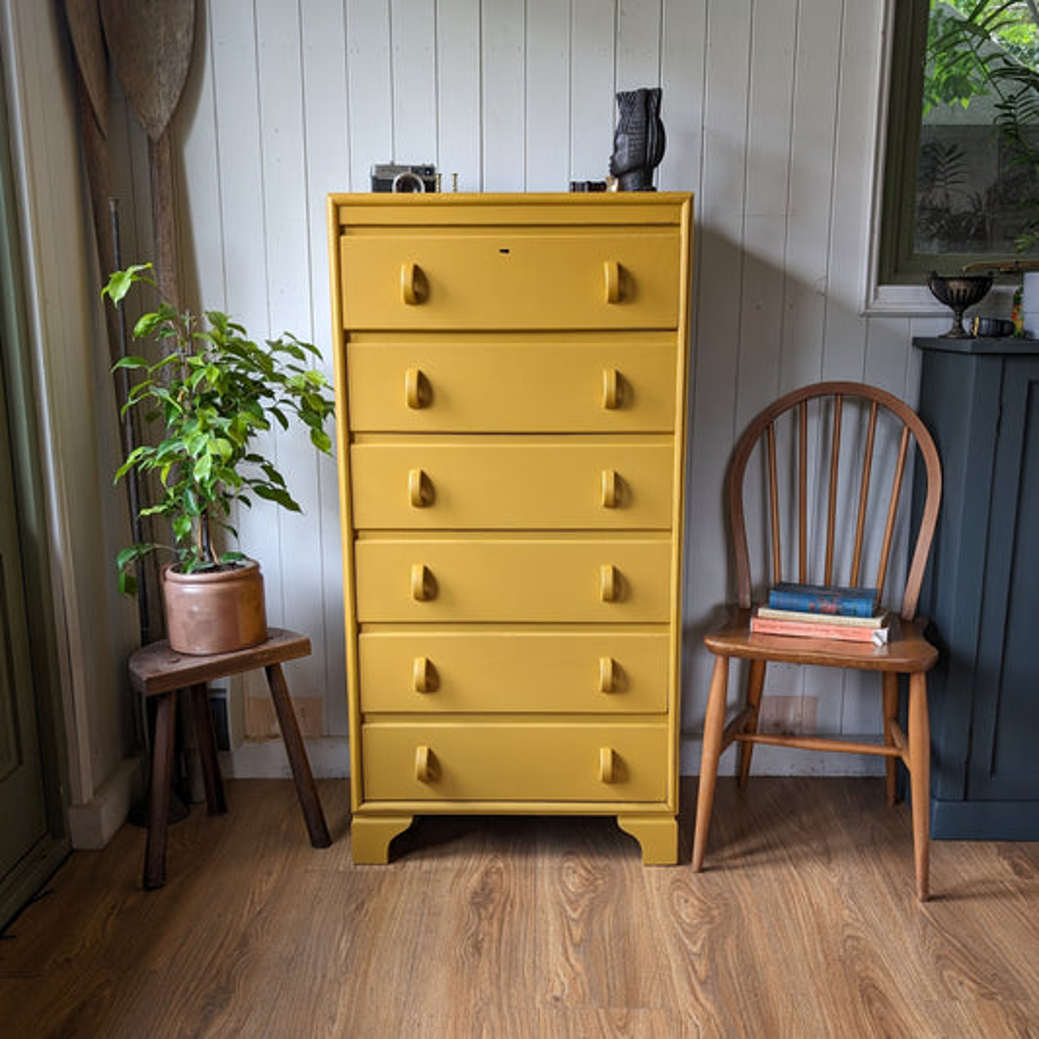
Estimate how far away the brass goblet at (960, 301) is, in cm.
217.0
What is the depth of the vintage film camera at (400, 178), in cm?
207.8
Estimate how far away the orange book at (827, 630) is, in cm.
210.7
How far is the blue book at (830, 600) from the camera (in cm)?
214.8
